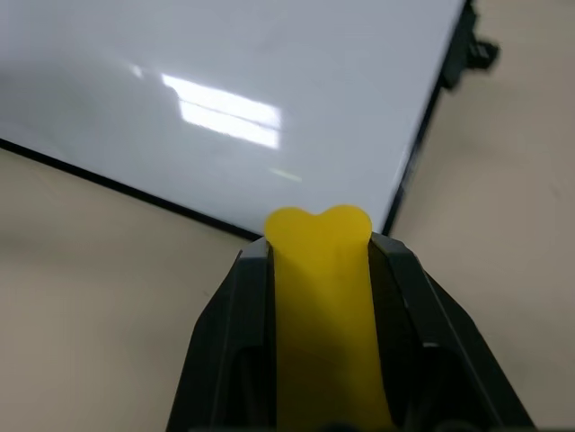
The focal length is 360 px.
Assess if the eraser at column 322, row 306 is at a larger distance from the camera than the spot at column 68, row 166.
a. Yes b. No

b

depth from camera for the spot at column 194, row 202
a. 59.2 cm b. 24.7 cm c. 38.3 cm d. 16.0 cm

d

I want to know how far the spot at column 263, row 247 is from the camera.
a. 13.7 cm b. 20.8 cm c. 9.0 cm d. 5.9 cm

c

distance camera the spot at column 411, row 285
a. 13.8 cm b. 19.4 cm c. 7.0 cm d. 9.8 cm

c

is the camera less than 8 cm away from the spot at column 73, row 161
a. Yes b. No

b

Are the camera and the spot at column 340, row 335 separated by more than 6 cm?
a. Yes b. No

a

